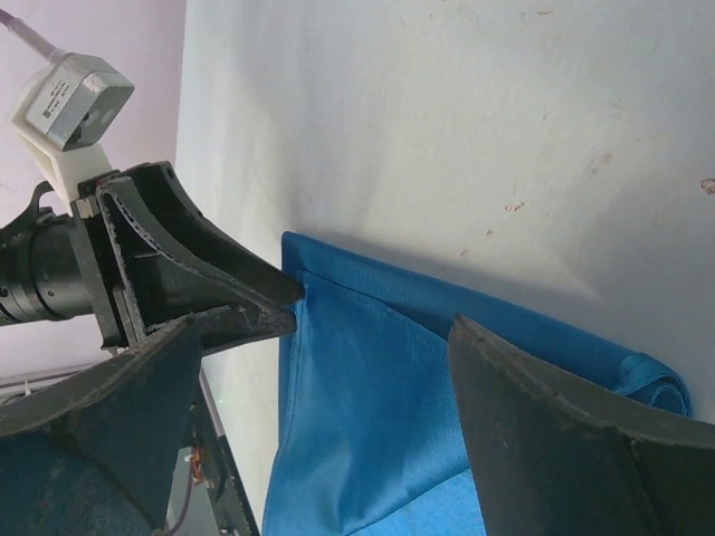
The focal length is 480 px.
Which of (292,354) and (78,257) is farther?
(292,354)

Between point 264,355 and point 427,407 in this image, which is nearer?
point 427,407

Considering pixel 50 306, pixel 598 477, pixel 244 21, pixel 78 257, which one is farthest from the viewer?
pixel 244 21

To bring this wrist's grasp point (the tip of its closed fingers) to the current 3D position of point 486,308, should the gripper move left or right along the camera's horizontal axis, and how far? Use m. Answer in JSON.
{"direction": "right", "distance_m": 0.057}

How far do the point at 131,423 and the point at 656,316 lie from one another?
0.438 feet

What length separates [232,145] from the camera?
411mm

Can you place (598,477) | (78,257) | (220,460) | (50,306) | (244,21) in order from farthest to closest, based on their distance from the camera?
(220,460) > (244,21) > (50,306) > (78,257) > (598,477)

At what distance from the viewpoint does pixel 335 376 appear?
264 mm

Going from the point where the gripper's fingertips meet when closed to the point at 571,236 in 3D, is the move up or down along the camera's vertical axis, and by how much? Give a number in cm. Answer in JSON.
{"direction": "up", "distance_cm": 2.7}

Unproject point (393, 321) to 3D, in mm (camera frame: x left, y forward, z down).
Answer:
(-16, 218, 24)

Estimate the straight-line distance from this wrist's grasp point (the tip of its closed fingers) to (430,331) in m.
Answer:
0.065

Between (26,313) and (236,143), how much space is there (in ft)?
0.702

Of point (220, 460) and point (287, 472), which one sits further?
point (220, 460)

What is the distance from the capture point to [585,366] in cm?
14.5

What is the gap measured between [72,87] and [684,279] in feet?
0.827

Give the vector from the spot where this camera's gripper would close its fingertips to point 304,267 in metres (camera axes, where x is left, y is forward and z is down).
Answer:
(0.022, 0.144, -0.017)

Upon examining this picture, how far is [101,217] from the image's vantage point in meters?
0.237

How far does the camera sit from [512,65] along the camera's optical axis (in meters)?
0.165

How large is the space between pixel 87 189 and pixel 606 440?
25.0 centimetres

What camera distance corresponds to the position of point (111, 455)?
8.5 cm

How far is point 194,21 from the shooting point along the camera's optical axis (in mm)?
473

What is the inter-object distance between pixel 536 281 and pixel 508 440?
76mm

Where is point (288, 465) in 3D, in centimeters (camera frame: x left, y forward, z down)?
(4.6, 31.6, 13.0)

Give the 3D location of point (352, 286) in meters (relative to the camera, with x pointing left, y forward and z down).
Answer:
(0.003, 0.246, 0.009)

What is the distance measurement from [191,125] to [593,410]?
523 millimetres

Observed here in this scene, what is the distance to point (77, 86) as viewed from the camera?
218 millimetres

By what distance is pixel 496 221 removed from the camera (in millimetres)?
178
